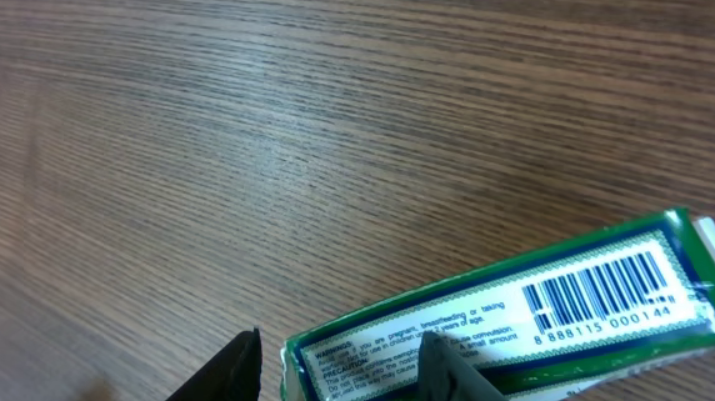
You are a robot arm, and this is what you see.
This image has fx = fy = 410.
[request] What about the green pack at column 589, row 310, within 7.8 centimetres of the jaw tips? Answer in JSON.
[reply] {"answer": true}
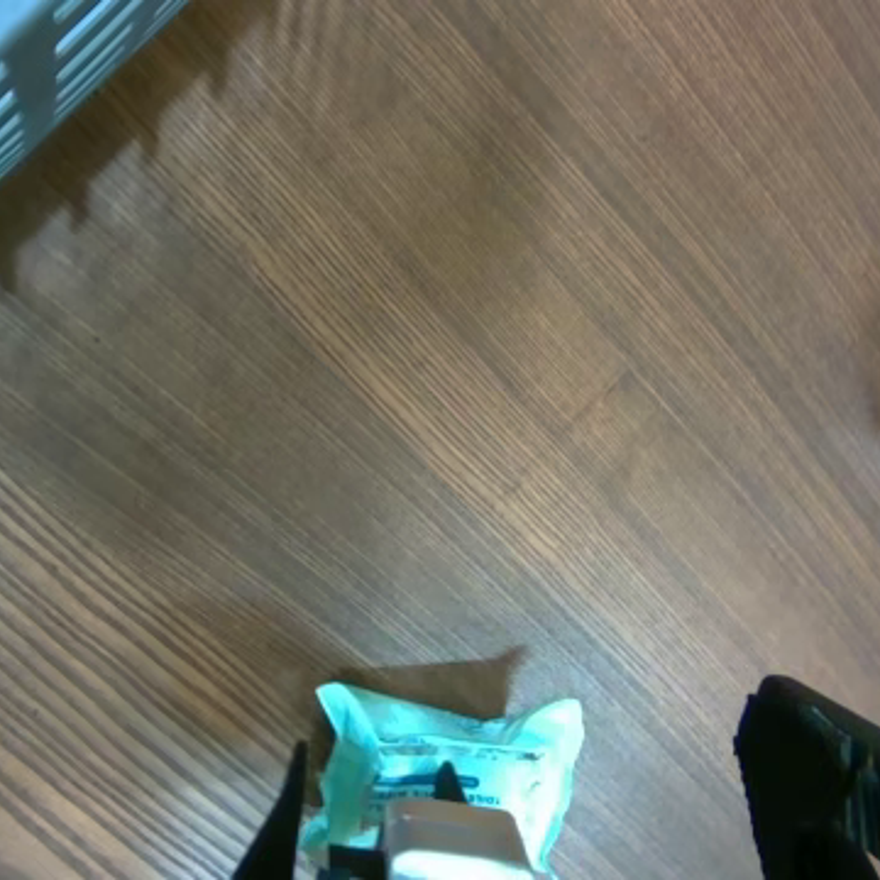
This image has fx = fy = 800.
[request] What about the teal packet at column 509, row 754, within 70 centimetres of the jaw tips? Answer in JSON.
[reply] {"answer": true}
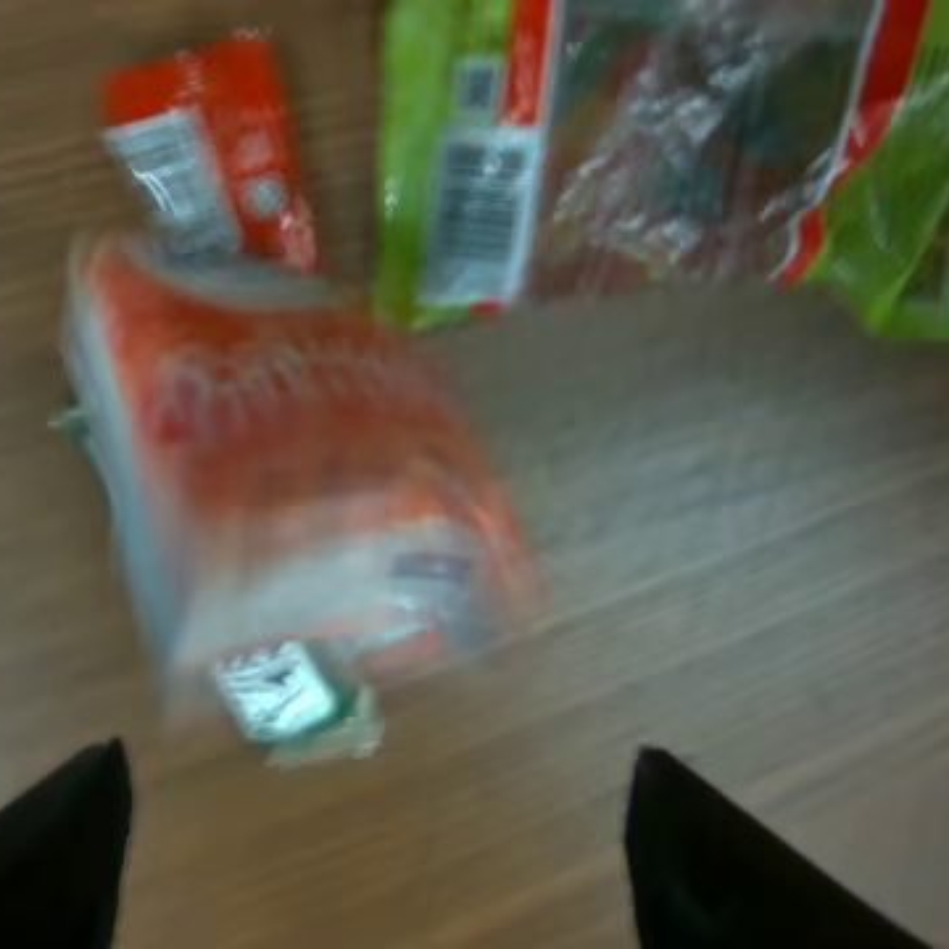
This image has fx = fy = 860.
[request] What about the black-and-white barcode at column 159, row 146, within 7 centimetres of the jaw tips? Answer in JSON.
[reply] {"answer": false}
